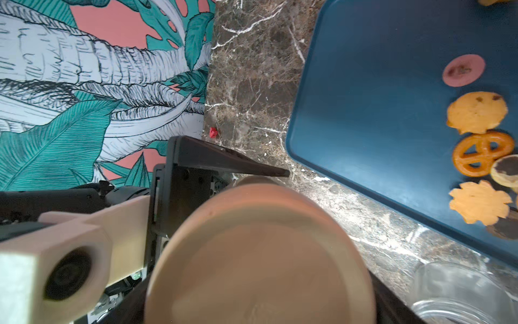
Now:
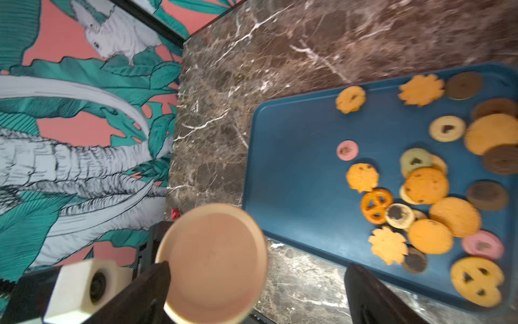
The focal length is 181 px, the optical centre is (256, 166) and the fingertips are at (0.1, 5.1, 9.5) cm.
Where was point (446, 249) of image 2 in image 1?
out of view
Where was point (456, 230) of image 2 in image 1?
out of view
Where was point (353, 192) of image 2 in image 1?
[449, 132]
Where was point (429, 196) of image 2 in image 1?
out of view
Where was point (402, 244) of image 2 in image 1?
[503, 206]
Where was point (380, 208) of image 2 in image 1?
[486, 158]
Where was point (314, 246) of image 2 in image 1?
[368, 187]
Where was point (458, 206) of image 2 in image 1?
out of view
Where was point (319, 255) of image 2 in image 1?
[372, 197]
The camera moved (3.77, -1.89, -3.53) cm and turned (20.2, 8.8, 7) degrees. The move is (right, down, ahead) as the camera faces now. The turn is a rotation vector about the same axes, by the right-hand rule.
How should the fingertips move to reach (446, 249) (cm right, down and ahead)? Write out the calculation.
Same point in image 1: out of view, so can't triangulate
Estimated depth ≈ 21.5 cm
Right of the camera ≈ 22.7 cm
Down from the camera ≈ 9.1 cm
From the fingertips = (right, down, depth) - fingertips = (22.7, 9.1, 21.5) - (0.1, 5.1, 9.5) = (22.6, 4.0, 12.0) cm
Between the fingers? no
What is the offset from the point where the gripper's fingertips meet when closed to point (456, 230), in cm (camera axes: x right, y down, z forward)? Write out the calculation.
Same point in image 1: out of view, so can't triangulate
Estimated depth ≈ 21.4 cm
Right of the camera ≈ 23.7 cm
Down from the camera ≈ 7.0 cm
From the fingertips = (right, down, depth) - fingertips = (23.7, 7.0, 21.4) - (0.1, 5.1, 9.5) = (23.6, 1.9, 11.9) cm
Between the fingers? no
